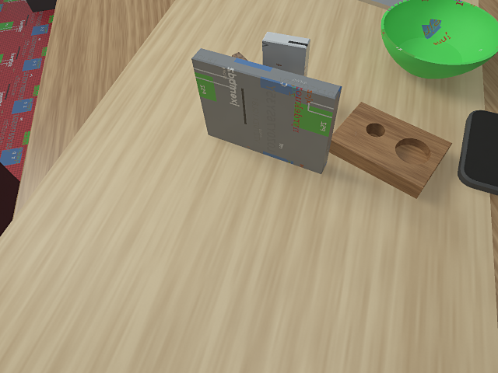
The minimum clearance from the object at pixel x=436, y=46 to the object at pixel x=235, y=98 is 10.9 centimeters.
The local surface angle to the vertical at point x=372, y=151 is 90 deg.
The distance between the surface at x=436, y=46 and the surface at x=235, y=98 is 22.2 centimeters.
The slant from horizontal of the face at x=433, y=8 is 65 deg.
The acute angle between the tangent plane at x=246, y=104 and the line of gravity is 0 deg.
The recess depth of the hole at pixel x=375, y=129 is 1.2 centimeters.
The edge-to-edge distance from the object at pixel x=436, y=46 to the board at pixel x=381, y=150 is 5.1 centimeters.
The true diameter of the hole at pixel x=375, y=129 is 1.4 centimeters.
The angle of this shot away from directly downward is 34 deg.
